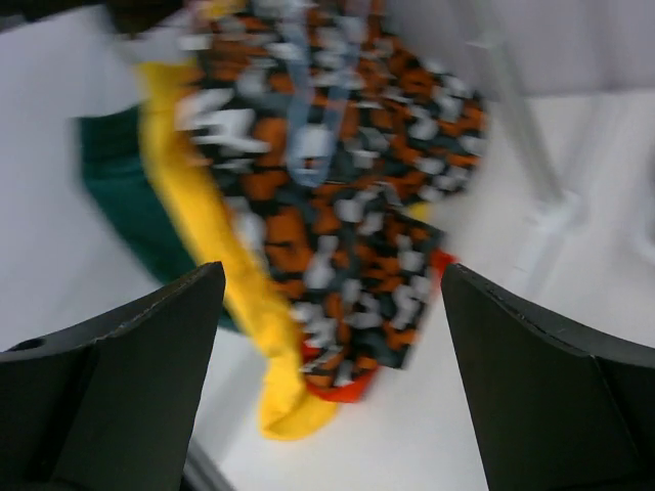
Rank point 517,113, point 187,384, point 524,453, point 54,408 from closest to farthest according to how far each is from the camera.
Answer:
1. point 54,408
2. point 524,453
3. point 187,384
4. point 517,113

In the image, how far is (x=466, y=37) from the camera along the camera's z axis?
59.1cm

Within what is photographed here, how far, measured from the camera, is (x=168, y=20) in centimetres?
28.6

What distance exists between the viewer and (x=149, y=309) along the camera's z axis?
3.75 inches

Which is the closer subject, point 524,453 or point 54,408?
point 54,408

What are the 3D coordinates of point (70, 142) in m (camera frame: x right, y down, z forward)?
(-0.406, -0.145, 0.642)

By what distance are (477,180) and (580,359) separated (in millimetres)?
599

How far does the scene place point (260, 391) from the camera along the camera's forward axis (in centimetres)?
60.9

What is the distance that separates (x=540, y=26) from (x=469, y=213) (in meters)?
0.257

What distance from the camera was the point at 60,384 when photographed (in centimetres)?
6.4

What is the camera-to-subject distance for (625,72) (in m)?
0.498

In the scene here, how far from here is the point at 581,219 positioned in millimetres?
481

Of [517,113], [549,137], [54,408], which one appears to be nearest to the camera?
[54,408]

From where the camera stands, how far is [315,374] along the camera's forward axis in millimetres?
443

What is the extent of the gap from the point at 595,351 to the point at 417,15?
2.124 ft

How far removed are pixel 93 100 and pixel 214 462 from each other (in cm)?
59.3

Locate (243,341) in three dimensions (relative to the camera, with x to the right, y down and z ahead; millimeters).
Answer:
(-144, 185, 699)

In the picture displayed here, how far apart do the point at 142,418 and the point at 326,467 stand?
0.455m

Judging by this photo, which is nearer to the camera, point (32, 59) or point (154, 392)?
point (154, 392)

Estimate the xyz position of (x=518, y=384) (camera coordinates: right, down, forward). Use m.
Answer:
(0.047, 0.036, 0.095)

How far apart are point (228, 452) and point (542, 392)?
59.0 centimetres

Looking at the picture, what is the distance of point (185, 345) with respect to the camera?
0.114 meters
